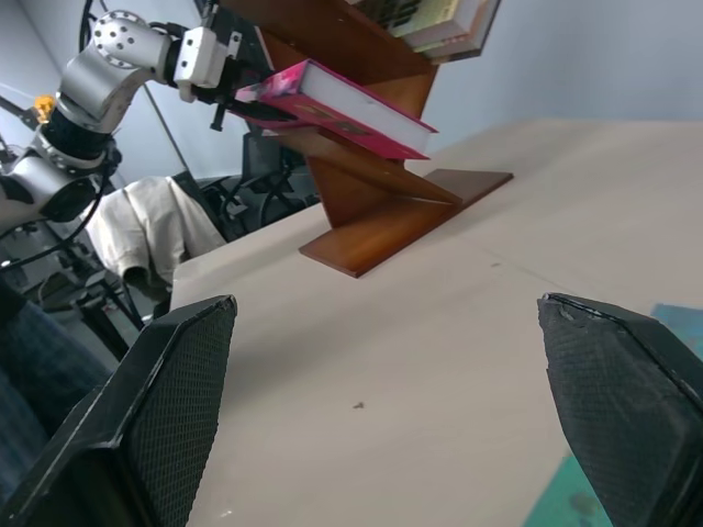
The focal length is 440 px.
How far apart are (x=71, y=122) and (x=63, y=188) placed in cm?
7.3

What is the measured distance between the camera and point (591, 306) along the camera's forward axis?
0.08 m

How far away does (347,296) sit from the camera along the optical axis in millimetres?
491

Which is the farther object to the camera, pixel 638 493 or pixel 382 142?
pixel 382 142

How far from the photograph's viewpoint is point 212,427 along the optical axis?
0.273ft

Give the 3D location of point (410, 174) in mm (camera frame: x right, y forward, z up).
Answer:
(77, 532, 109)

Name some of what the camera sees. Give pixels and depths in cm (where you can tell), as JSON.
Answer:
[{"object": "book", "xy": [339, 107], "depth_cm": 40.4}, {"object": "shelf", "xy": [385, 214]}]

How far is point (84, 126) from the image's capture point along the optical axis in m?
0.45

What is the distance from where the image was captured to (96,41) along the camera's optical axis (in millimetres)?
426

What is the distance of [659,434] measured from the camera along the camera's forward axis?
2.38 inches

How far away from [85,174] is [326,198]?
0.33m

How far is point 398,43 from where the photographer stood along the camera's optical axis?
50.1cm

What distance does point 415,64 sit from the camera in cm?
52.2

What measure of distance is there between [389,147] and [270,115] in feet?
0.44

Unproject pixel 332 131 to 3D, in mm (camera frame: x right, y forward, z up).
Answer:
(-16, 474, 145)

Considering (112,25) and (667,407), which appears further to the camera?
(112,25)

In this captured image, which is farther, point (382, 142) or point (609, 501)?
point (382, 142)

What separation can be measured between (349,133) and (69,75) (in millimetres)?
289
